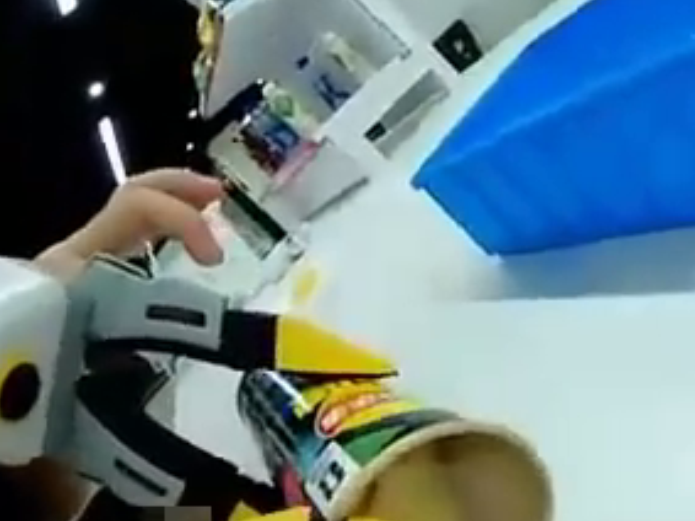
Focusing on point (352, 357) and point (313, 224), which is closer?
point (352, 357)

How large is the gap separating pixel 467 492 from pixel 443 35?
3.024m

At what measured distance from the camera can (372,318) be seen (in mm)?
427

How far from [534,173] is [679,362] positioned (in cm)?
11.2

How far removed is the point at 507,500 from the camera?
0.139 m

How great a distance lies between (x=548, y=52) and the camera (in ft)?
1.101

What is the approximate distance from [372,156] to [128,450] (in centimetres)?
103.6

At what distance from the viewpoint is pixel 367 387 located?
0.590 ft

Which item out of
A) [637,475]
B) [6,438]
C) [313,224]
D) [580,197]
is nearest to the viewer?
[637,475]

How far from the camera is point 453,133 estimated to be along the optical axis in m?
0.318

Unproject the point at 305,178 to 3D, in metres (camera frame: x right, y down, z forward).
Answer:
(-0.116, -0.230, 1.429)

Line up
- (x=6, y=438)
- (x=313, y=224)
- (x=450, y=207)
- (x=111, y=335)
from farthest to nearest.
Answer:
(x=313, y=224) → (x=450, y=207) → (x=111, y=335) → (x=6, y=438)

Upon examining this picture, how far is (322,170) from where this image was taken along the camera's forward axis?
4.315 feet

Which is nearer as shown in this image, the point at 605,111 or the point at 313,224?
the point at 605,111

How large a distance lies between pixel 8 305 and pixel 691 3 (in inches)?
14.27

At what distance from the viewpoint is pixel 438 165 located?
10.76 inches

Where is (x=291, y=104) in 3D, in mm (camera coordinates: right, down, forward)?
(-137, -385, 1230)

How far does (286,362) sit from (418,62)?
1199 millimetres

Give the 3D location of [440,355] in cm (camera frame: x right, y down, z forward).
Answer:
(5.3, 5.3, 28.6)

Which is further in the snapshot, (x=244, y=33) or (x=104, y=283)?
(x=244, y=33)

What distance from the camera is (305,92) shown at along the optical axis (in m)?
1.559

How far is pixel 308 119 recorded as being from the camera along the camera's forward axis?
4.056 feet

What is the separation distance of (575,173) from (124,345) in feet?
0.668
